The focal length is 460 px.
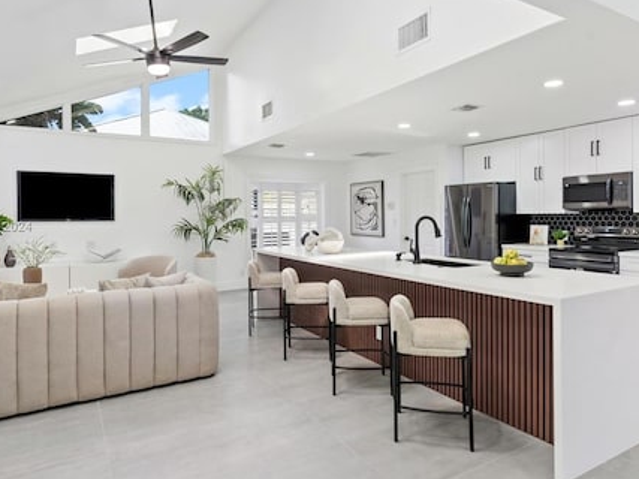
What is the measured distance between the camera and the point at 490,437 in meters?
2.69

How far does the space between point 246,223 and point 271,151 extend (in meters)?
1.34

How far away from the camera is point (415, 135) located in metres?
5.93

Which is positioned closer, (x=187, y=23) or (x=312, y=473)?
(x=312, y=473)

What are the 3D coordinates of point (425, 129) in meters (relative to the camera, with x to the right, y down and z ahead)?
(1.28, -1.33, 5.52)

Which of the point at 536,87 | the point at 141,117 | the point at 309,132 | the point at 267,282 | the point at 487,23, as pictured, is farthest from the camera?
the point at 141,117

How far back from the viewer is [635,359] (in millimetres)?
2563

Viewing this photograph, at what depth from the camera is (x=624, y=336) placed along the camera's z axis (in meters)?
2.51

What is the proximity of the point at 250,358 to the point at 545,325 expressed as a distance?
8.44ft

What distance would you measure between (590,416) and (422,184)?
17.9 feet

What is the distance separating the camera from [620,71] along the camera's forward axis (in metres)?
3.34

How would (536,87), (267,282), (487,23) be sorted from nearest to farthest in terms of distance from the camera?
(487,23), (536,87), (267,282)

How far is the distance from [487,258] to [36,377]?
16.8ft

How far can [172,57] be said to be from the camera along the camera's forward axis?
4.18m

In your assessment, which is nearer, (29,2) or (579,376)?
(579,376)

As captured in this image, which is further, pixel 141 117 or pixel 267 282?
pixel 141 117

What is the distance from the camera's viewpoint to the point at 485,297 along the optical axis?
2.96 metres

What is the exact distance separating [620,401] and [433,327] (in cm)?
104

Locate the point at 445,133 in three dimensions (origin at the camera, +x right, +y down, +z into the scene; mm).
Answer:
(1607, -1354, 5848)

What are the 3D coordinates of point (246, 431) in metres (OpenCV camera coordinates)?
(-0.44, 1.15, 2.79)

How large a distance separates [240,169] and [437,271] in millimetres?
5580

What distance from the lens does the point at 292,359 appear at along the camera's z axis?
4151mm

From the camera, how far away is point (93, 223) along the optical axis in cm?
693
